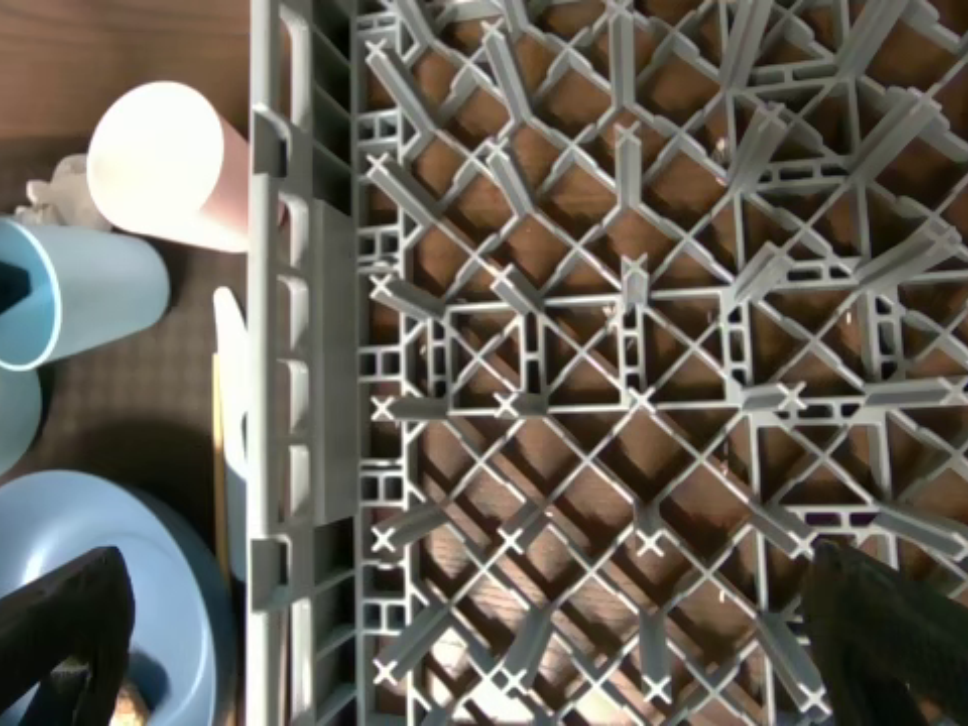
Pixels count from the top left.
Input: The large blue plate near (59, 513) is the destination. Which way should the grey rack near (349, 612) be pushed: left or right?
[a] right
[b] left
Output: b
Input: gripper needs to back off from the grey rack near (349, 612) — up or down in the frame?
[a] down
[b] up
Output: b
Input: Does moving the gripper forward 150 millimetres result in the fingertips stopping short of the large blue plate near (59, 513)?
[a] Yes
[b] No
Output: a
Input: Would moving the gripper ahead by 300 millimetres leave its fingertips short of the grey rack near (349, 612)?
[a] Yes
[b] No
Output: b
